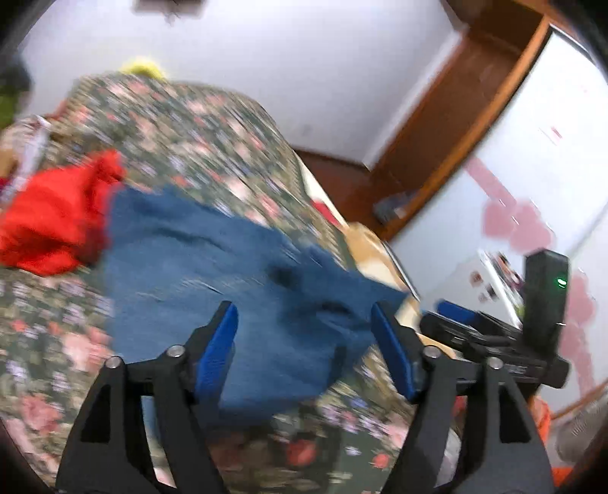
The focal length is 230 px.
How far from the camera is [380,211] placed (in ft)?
5.467

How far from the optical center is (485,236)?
0.880m

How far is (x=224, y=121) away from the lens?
1.695 ft

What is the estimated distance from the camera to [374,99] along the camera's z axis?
1626 mm

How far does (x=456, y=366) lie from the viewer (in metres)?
0.062

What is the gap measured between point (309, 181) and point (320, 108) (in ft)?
4.062

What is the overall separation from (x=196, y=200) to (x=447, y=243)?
46.32 inches

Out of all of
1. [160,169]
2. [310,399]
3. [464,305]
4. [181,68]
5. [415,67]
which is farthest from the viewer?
[415,67]

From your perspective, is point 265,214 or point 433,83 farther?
point 433,83

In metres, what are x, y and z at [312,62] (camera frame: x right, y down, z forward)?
(0.055, -1.204, 1.203)

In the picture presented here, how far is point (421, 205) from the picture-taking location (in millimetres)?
1152

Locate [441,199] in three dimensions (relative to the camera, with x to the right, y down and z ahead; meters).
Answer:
(0.728, -0.242, 1.076)

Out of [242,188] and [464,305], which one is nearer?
[242,188]

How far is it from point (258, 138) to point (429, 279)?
1.117m

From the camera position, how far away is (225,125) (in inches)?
20.17

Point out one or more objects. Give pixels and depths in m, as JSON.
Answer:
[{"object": "wall", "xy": [265, 57], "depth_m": 1.071}]

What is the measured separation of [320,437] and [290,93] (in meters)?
1.710

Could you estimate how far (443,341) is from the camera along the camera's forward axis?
0.140 metres
